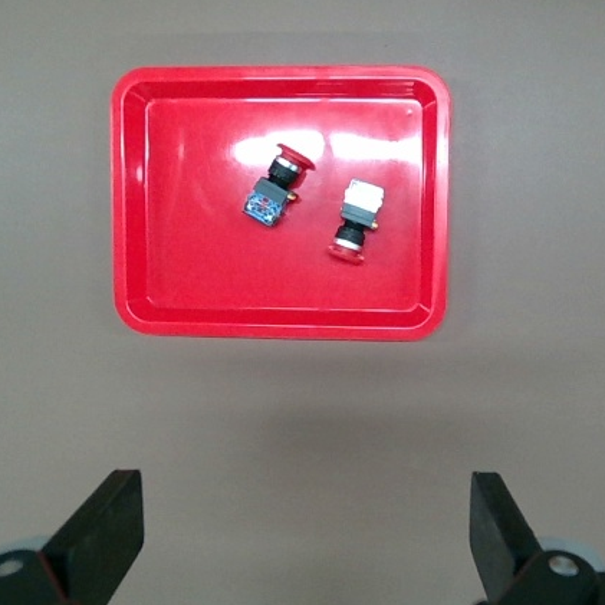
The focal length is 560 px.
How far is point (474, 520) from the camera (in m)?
0.146
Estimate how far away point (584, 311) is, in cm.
56.3
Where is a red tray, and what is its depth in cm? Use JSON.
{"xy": [203, 270], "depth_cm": 58.0}
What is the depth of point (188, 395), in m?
0.591
